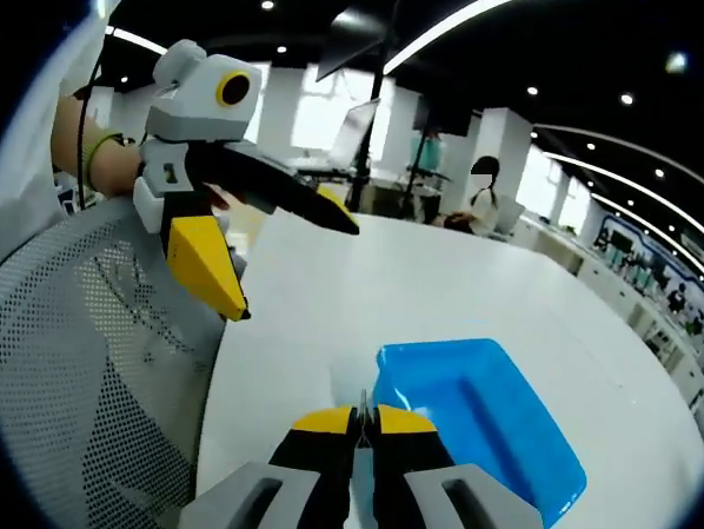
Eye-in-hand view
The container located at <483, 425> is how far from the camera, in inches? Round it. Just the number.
6

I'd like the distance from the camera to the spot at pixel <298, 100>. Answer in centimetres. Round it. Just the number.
331

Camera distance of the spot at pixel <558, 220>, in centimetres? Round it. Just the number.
435

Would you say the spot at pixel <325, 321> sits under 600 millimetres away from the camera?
Yes

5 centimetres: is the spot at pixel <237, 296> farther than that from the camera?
Yes

